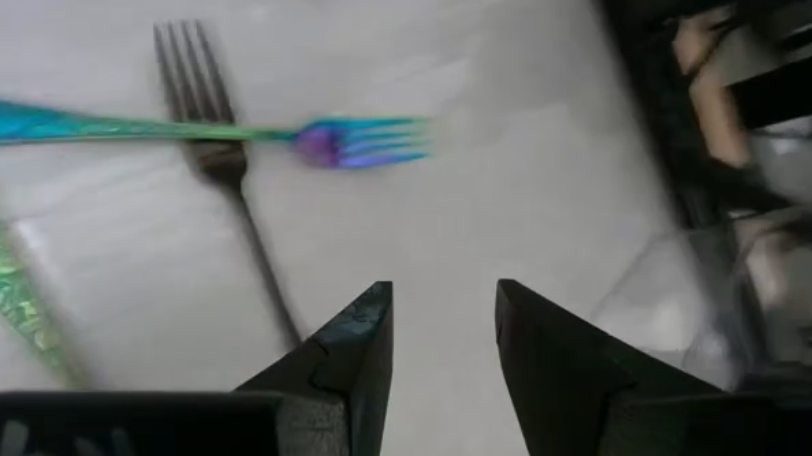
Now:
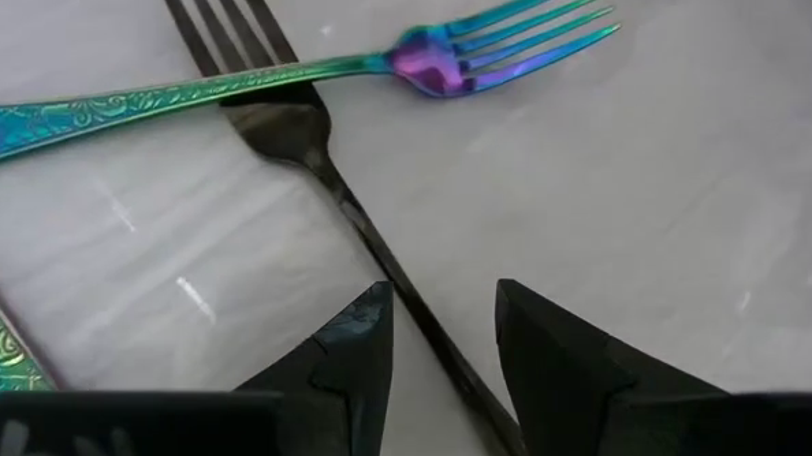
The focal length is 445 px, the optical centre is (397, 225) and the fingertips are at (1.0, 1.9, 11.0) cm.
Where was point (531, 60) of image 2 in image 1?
[381, 157]
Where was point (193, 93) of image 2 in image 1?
[163, 130]
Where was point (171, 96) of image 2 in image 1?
[149, 128]
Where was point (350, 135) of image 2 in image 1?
[261, 180]
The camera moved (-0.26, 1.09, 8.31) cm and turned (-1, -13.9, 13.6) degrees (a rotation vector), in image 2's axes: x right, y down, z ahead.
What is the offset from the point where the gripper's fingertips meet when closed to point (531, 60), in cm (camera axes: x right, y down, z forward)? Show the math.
Same point in image 1: (381, 157)
Lens distortion: small
Corrected for the turn = (381, 157) rotated by (1, 13.9, -13.6) degrees = (472, 141)
Shift in y = 141 - 60 = 81 px
Pixels from centre = 141 - 225 = -84 px
Depth = (focal length * move down - pixels from centre * move ahead) / shift = (445 * 1.09 - (-84) * 8.31) / 81 = (485.05 - (-698.04)) / 81 = 1183.09 / 81 = 14.6 cm
Right of the camera = (x - centre x) * depth / focal length = (531 - 397) * 14.6 / 445 = 4.4 cm
Down from the camera = (y - centre y) * depth / focal length = (60 - 225) * 14.6 / 445 = -5.4 cm
From the fingertips = (right, down, depth) - fingertips = (4.4, -5.4, 14.6) - (1.0, 1.9, 11.0) = (3.4, -7.3, 3.6) cm
Between the fingers? no
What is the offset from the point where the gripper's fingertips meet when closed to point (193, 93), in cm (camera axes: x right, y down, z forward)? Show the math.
Same point in image 1: (163, 130)
Lens distortion: small
Corrected for the turn = (163, 130) rotated by (1, 13.9, -13.6) degrees = (271, 172)
Shift in y = 172 - 93 = 79 px
Pixels from centre = 172 - 225 = -53 px
Depth = (focal length * move down - pixels from centre * move ahead) / shift = (445 * 1.09 - (-53) * 8.31) / 79 = (485.05 - (-440.43)) / 79 = 925.48 / 79 = 11.7 cm
Right of the camera = (x - centre x) * depth / focal length = (193 - 397) * 11.7 / 445 = -5.4 cm
Down from the camera = (y - centre y) * depth / focal length = (93 - 225) * 11.7 / 445 = -3.5 cm
From the fingertips = (right, down, depth) - fingertips = (-5.4, -3.5, 11.7) - (1.0, 1.9, 11.0) = (-6.4, -5.4, 0.7) cm
Between the fingers? no
